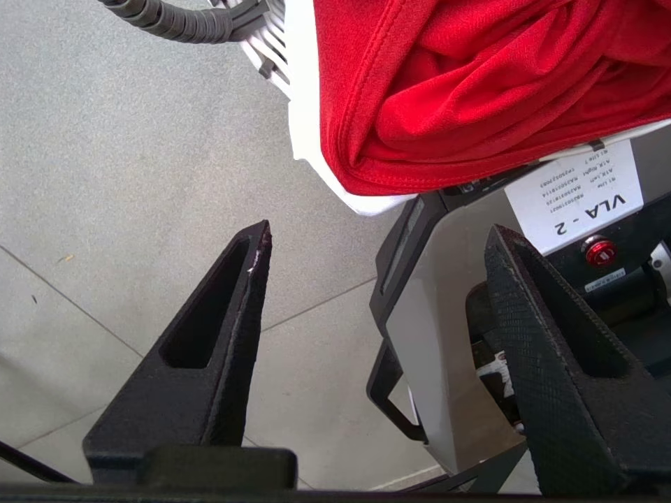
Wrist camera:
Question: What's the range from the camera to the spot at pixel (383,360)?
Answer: 53.0 centimeters

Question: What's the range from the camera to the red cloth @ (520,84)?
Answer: 16.5 centimeters

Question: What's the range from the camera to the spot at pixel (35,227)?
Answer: 62.4 centimeters

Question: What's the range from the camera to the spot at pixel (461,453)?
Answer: 61.4 centimeters

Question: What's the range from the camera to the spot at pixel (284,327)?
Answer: 78.2 centimeters

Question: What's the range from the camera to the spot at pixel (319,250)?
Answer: 70.0 centimeters

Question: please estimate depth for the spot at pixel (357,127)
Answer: 20.2 centimeters

